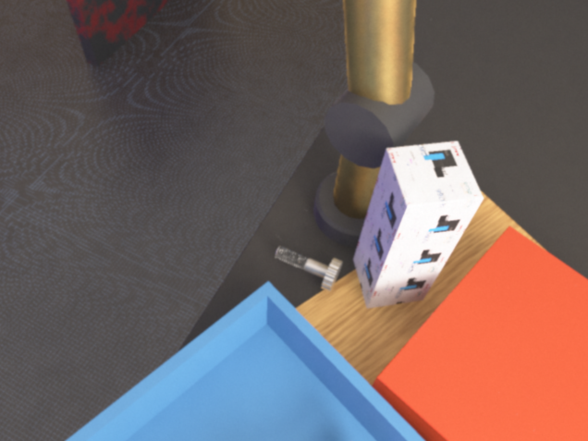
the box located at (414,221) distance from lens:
47.2cm.
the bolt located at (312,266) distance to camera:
61.9cm.
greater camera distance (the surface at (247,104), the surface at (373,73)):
The surface at (247,104).
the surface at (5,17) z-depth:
202.7cm.
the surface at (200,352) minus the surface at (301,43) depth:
-152.0cm.
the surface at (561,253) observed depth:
68.1cm.
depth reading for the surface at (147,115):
178.9cm.
